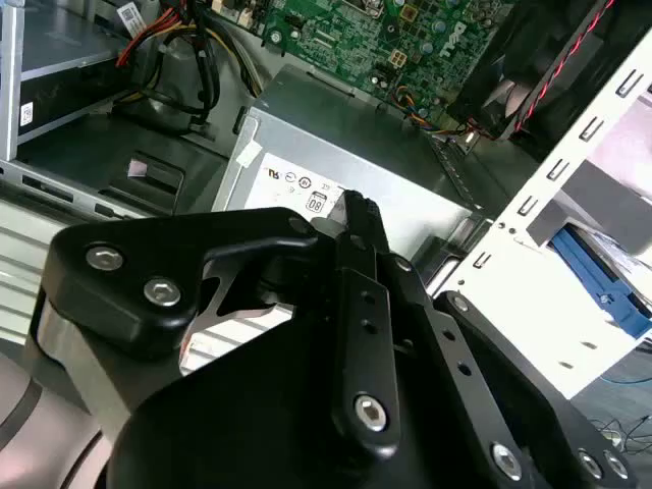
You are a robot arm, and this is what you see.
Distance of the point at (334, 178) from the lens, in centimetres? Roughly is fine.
About 22 centimetres.
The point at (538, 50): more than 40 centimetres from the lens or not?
No.
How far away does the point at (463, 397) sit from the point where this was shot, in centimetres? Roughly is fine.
About 7 centimetres.
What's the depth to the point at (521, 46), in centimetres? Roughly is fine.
About 22 centimetres.
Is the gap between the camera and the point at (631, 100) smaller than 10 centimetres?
No.
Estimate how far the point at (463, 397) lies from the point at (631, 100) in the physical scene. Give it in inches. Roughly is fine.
About 7 inches.
